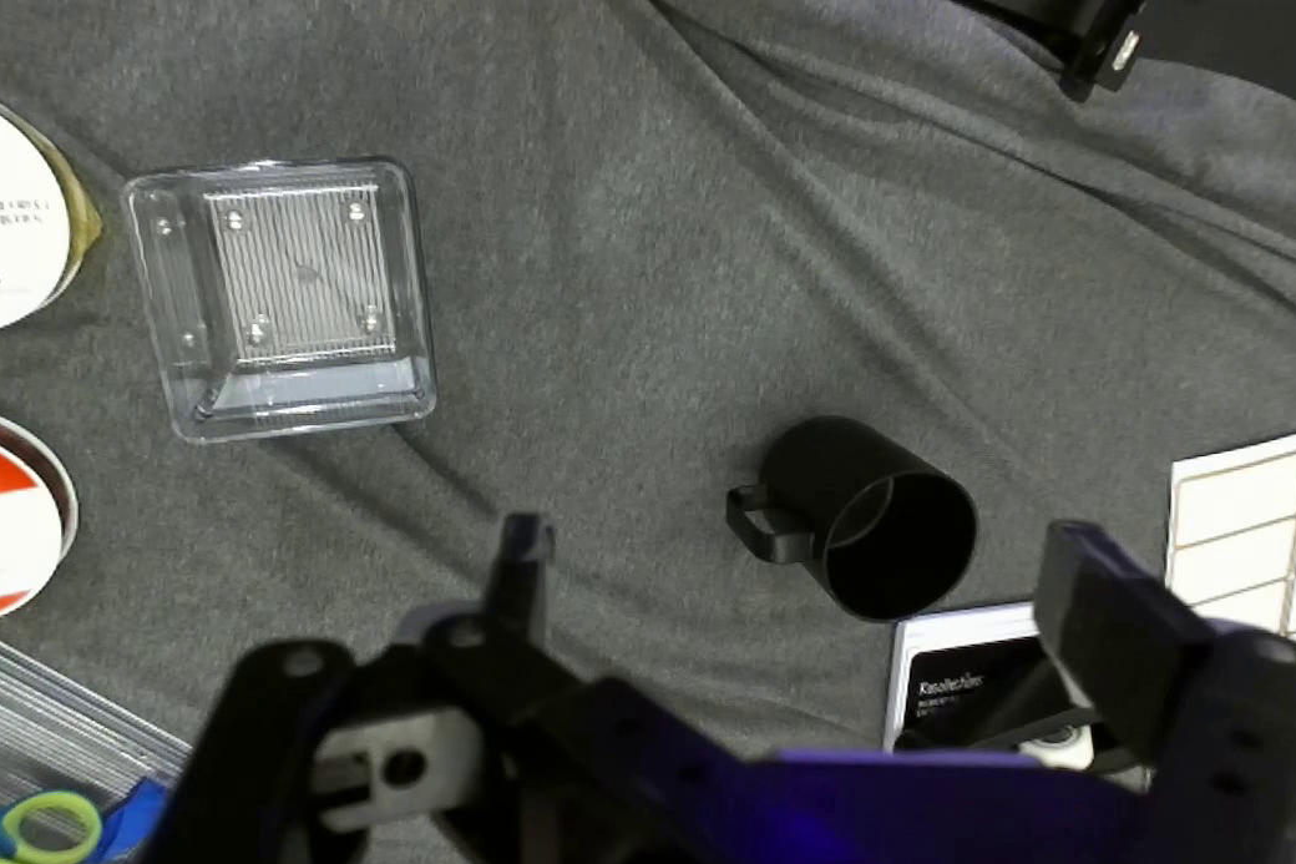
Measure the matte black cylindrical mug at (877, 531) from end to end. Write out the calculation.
Real span ≈ 12.6 cm
Edges: (762, 460), (959, 581)
Apparent span = √((959 - 762)² + (581 - 460)²) = 231 px
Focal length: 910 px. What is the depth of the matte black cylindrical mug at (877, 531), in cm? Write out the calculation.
Distance from the camera = focal length × real span / apparent span = 910 × 12.6 / 231 = 49.6 cm
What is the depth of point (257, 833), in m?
0.081
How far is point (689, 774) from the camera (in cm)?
8.4
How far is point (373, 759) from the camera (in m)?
0.109
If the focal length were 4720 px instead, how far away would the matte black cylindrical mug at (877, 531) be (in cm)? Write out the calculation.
Distance from the camera = focal length × real span / apparent span = 4720 × 12.6 / 231 = 257.5 cm
